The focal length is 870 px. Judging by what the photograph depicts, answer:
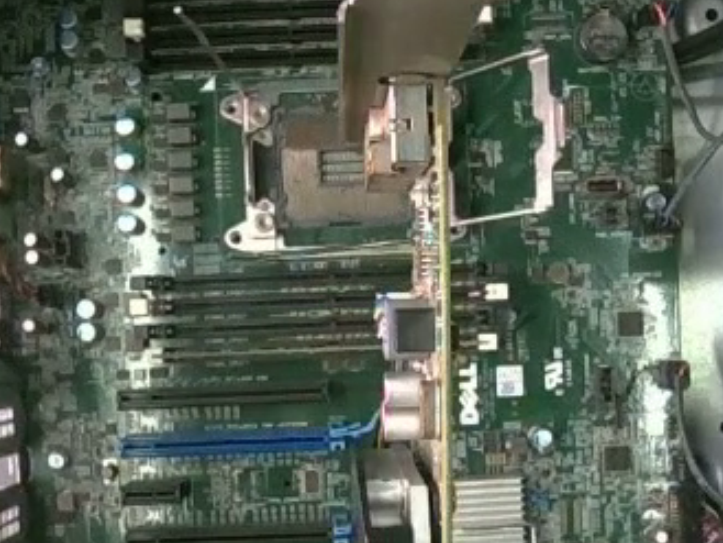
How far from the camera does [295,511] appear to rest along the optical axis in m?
0.369

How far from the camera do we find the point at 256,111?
380 mm

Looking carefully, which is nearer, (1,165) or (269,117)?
(1,165)

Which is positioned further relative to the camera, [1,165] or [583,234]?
[583,234]

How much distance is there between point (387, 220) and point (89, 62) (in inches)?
5.78

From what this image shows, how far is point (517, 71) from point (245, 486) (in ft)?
0.707

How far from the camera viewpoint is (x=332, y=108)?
0.383m

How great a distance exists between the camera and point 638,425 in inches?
14.67

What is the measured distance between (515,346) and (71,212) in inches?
7.91

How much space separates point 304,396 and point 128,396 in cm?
7.6

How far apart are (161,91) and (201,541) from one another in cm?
19.6

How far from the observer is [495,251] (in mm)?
379

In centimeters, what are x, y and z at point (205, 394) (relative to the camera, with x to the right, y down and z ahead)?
(-6.7, 5.3, 37.1)

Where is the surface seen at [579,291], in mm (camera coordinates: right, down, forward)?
(95, 9, 378)

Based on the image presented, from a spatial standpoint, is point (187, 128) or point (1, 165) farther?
point (187, 128)

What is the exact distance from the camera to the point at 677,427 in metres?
0.337

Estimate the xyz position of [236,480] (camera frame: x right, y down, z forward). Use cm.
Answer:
(-5.4, 9.1, 37.0)

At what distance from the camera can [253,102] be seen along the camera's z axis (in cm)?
38.1

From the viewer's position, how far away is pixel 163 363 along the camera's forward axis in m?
0.368

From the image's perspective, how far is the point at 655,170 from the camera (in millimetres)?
382

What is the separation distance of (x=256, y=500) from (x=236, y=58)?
7.54 inches
